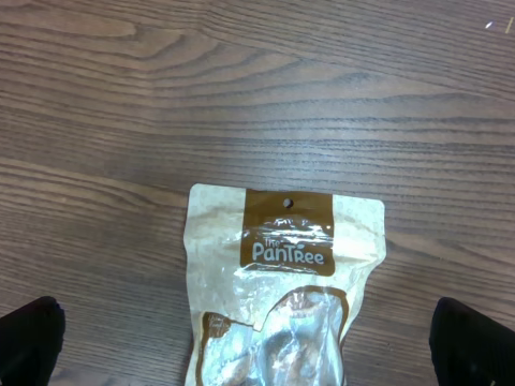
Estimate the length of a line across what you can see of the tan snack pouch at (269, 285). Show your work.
True size ~ 13.9 cm
Edge pixels: (187, 285), (364, 285)
Size in the image = 364 - 187 = 177 px
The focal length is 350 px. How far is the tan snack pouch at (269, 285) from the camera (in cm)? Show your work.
Distance = focal length * true size / size in the image = 350 * 13.9 / 177 = 27.5 cm
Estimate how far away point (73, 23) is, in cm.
26.6
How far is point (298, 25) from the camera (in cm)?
27.0
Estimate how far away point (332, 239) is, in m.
0.266
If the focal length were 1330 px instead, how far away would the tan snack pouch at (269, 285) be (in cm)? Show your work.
Distance = focal length * true size / size in the image = 1330 * 13.9 / 177 = 104.4 cm
